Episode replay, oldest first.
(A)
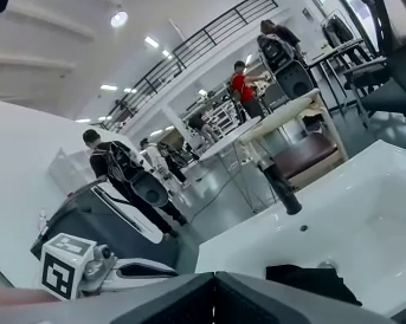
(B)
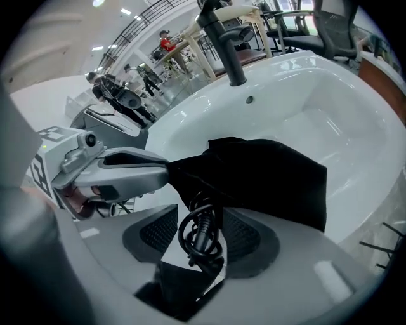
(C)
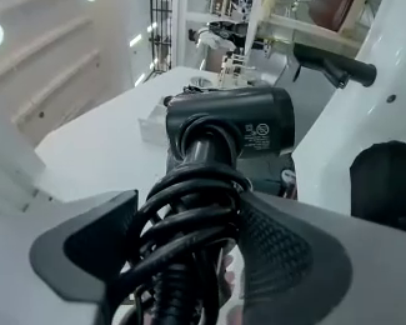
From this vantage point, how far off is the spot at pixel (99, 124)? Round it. About 3.2 m
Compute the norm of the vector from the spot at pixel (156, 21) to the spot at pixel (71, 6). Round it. About 2.8 m
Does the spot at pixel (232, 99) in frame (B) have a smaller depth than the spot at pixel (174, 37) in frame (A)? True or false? True
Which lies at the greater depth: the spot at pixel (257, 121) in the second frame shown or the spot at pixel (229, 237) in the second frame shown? The spot at pixel (257, 121) in the second frame shown
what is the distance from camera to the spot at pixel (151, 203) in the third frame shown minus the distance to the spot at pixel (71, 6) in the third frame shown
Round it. About -3.3 m
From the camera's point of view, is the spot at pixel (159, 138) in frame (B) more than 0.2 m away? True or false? True
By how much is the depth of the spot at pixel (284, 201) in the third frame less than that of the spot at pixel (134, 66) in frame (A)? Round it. 5.6 m
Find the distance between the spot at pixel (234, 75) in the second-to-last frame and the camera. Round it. About 0.2 m
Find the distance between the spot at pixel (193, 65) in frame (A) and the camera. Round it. About 5.4 m
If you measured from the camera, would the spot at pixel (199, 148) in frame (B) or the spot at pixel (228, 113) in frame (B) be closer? The spot at pixel (228, 113) in frame (B)
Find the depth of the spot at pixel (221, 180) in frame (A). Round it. About 3.1 m
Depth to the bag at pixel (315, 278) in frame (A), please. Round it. About 0.2 m
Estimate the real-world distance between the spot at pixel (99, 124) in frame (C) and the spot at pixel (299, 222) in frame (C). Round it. About 3.8 m
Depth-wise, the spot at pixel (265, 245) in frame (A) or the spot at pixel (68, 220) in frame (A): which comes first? The spot at pixel (265, 245) in frame (A)
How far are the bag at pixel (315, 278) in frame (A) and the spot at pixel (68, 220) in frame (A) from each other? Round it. About 1.6 m
